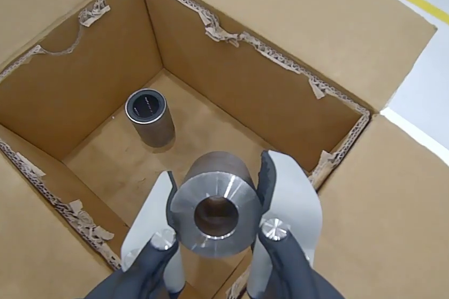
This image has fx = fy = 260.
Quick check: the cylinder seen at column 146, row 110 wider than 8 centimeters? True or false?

False

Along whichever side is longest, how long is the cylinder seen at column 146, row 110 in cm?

7.9 centimeters

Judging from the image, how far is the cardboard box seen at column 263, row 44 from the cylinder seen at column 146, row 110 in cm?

17.7 centimeters

